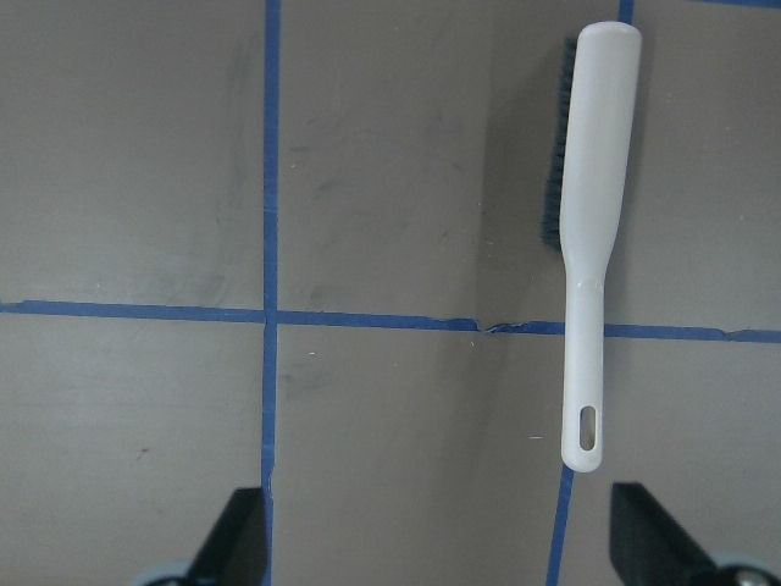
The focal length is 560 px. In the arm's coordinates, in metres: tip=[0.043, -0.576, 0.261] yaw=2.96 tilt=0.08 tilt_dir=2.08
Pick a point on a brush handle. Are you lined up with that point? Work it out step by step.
Brush handle: pixel (608, 45)
Spot straight below the gripper: (392, 318)
Offset right in the image ≈ 0.128 m
Offset up in the image ≈ 0.175 m
Image right, in the arm's axes = (cos(yaw), sin(yaw)) = (cos(2.96), sin(2.96)) = (-0.984, 0.181)
Image up, in the arm's axes = (-sin(yaw), cos(yaw)) = (-0.181, -0.984)
Move = offset right * image right + offset up * image up = 0.128 * (-0.984, 0.181) + 0.175 * (-0.181, -0.984) = (-0.158, -0.149) m
Target = tip + move = (0.043, -0.576) + (-0.158, -0.149) = (-0.115, -0.725) m
Distance to move = sqrt((-0.158)^2 + (-0.149)^2) = 0.217 m
Lined up (within 0.02 m)? 0.217 >= 0.02, so no
